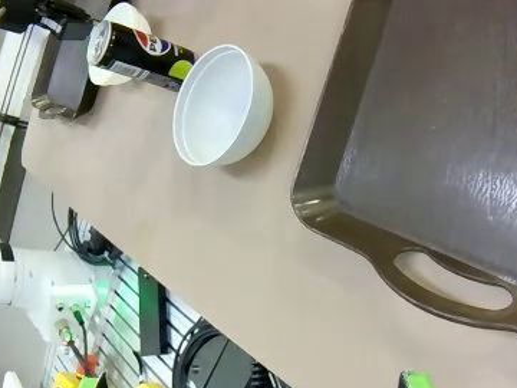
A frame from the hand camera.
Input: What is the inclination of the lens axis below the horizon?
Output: 42°
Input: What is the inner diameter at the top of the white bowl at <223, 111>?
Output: 11 cm
